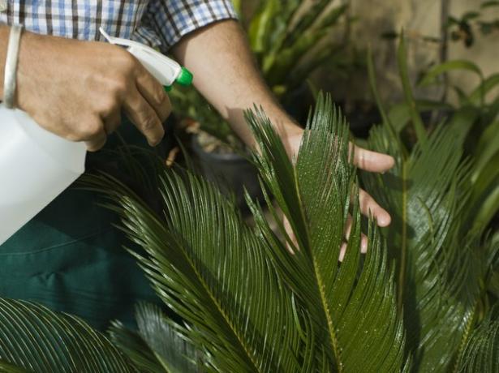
> What's the physical length of the white bracelet at (11,66)? Use a full sentence.
At its longest, the white bracelet at (11,66) measures roughly 6.5 centimeters.
> Give me the range from the camera to the white bracelet at (11,66). Use a full sentence.
The white bracelet at (11,66) appears at a camera distance of 73.2 centimeters.
> Distance from the white bracelet at (11,66) to the green leaf at (323,244)? Use a full sentence.
The distance of the green leaf at (323,244) from the white bracelet at (11,66) is about 32.0 centimeters.
